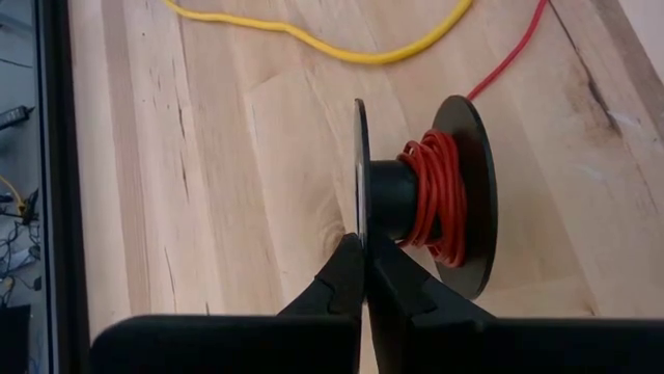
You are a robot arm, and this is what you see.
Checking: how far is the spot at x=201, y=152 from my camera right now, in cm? I'd estimate 21.6 cm.
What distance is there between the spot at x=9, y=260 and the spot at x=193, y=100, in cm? Approximately 240.6 cm.
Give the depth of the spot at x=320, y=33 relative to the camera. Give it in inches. That's 7.2 in.
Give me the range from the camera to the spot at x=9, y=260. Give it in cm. 185.3 cm or so.
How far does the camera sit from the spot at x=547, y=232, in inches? Roughly 5.0 in from the viewpoint.
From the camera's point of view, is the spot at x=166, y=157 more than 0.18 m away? Yes.
